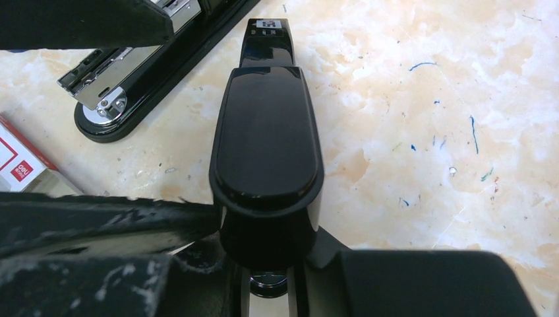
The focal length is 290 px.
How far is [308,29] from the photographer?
0.20 metres

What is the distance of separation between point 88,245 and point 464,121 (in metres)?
0.20

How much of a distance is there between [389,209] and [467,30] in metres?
0.14

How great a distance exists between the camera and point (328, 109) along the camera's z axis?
7.17 inches

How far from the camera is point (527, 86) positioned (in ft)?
0.59

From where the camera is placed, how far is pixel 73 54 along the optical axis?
0.667 feet

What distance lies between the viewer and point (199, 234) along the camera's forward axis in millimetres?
78

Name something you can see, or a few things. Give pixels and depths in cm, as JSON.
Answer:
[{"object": "staples", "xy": [20, 162], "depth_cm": 16.9}]

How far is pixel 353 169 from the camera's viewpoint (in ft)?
0.56

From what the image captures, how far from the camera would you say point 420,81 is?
0.18 m

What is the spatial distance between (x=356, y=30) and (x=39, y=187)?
227 mm

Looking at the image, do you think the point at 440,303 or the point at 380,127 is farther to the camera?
the point at 380,127

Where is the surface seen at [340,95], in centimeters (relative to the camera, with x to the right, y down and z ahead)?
(3.9, -4.2, 18.4)

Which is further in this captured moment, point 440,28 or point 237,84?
point 440,28

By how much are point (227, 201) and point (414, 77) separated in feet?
0.56

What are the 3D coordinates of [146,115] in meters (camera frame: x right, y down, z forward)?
(-0.088, -0.029, 0.187)

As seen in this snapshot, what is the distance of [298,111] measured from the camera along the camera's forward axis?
0.252 feet
